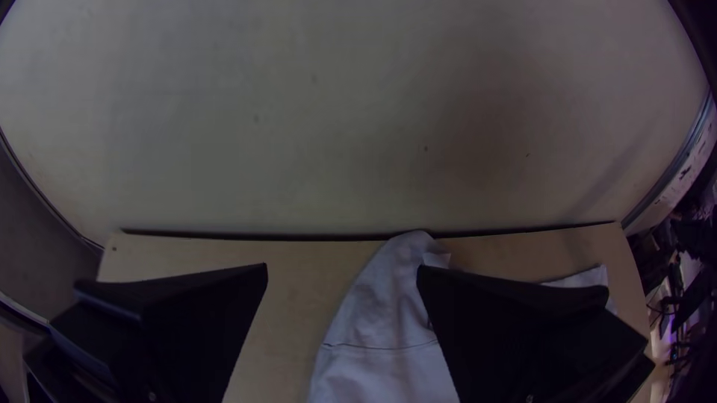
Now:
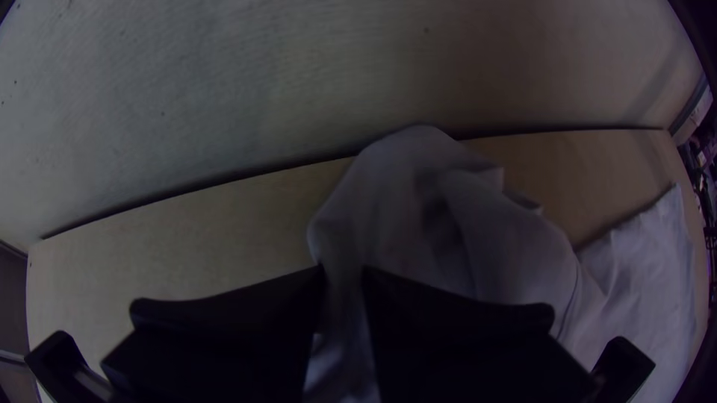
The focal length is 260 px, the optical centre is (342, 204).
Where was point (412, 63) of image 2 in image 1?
[419, 212]
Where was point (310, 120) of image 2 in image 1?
[371, 226]
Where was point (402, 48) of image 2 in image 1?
[417, 207]
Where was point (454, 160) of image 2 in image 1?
[427, 253]
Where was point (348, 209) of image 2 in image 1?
[384, 267]
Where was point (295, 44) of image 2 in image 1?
[380, 202]
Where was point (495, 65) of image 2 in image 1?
[455, 212]
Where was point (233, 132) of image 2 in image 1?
[337, 224]
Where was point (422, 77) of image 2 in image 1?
[421, 217]
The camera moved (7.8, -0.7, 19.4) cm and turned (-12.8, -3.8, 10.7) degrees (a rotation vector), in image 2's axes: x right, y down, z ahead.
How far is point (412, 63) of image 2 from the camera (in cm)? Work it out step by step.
Same point in image 1: (419, 212)
Lens distortion: too large to triangulate
Depth by eye ≈ 11.7 cm
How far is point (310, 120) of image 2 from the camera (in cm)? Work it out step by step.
Same point in image 1: (371, 226)
Lens distortion: small
Without the rotation = (371, 226) rotated by (12.8, 3.8, -10.7) degrees = (387, 160)
Shift in x = 387 − 310 = 77 px
Pixels from centre = 387 − 342 = 45 px
Depth = (focal length × move right − pixels from centre × move ahead) / shift = (260 × 7.8 − 45 × 19.4) / 77 = (2028 − 873) / 77 = 1155 / 77 = 15.0 cm
